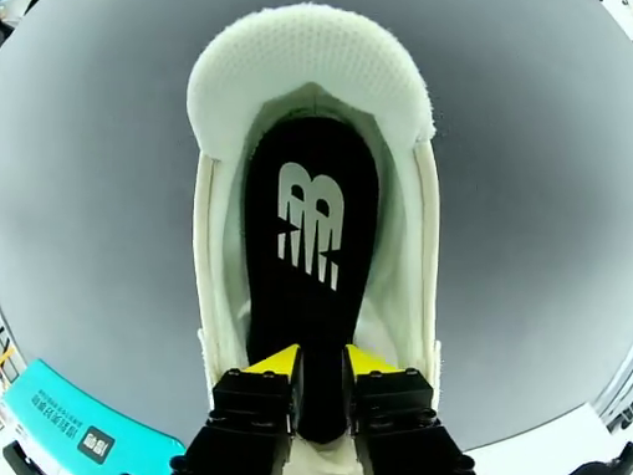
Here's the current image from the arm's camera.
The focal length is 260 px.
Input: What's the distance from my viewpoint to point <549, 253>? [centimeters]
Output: 15.6 centimeters, roughly.
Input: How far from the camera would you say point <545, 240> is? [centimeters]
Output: Close to 15.3 centimeters.
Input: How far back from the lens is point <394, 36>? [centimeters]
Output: Estimated at 12.3 centimeters.
